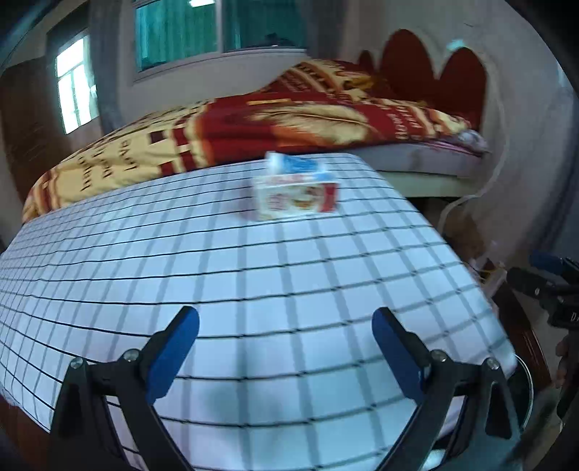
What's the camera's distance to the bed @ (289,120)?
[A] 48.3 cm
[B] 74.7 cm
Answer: A
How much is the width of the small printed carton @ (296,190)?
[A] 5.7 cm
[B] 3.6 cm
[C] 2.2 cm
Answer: A
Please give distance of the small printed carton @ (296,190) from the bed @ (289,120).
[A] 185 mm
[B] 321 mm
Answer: B
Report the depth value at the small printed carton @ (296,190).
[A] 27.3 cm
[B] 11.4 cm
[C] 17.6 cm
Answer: A
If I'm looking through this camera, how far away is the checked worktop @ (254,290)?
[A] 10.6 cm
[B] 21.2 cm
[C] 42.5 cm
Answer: B
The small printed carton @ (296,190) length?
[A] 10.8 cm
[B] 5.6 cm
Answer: A
